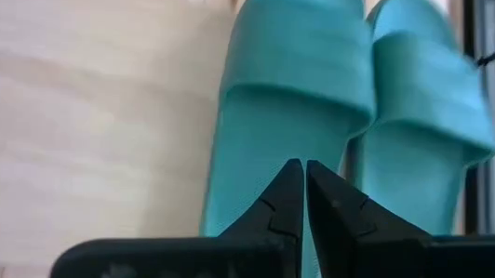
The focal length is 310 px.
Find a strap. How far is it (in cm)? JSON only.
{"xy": [299, 48], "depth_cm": 18.9}
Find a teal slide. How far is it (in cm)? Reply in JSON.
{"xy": [297, 90], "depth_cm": 17.6}
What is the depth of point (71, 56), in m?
0.202
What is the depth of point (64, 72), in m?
0.199
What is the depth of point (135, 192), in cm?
19.8
